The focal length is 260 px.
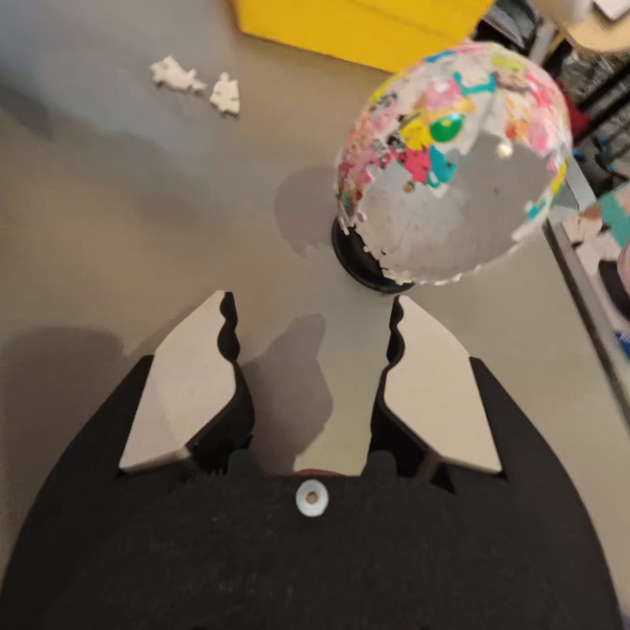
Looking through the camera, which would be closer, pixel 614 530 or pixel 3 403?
pixel 3 403

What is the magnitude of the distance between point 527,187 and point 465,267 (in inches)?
1.73

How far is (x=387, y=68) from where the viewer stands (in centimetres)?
34.5

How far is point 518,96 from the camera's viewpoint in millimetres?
109

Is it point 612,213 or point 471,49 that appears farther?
point 612,213

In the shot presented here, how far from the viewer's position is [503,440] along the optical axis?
6.3 centimetres

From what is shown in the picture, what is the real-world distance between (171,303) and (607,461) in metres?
0.384

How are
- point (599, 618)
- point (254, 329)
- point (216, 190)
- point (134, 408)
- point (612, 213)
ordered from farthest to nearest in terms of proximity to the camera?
point (612, 213)
point (216, 190)
point (254, 329)
point (134, 408)
point (599, 618)

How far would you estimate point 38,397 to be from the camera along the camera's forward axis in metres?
0.127

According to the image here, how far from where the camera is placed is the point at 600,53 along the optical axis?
0.272 m

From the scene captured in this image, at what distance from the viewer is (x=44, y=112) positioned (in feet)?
0.584

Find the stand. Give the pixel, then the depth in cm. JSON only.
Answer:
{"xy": [361, 262], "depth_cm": 21.3}

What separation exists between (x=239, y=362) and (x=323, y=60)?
36.5cm

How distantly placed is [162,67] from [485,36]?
0.612 meters

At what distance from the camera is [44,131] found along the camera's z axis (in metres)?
0.174

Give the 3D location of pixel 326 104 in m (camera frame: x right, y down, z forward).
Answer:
(0.012, -0.226, 0.284)

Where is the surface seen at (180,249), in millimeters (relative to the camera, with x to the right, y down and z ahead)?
(-90, -44, 176)

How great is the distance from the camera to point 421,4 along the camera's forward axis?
0.284 metres

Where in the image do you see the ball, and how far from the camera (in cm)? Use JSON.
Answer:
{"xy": [453, 163], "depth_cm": 11.6}

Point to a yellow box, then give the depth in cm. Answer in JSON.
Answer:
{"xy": [358, 27], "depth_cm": 29.4}
